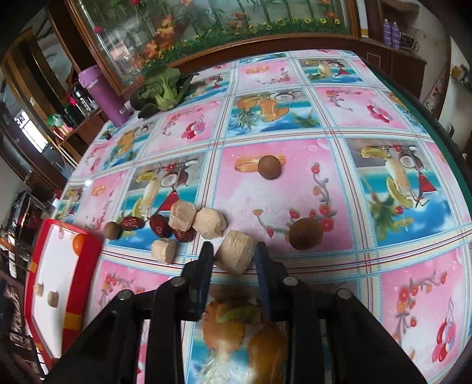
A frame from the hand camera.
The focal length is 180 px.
Quick one: depth of the purple thermos bottle located at (114, 102)?
A. 378 millimetres
B. 1028 millimetres
C. 624 millimetres
-> A
What's the 3D distance the brown round fruit located at (305, 234) to the blocky beige fruit chunk located at (233, 256)?
A. 14 millimetres
B. 7 millimetres
C. 27 millimetres
D. 53 millimetres
-> D
depth of the blocky beige fruit chunk located at (233, 256)
A. 84 millimetres
B. 119 millimetres
-> B
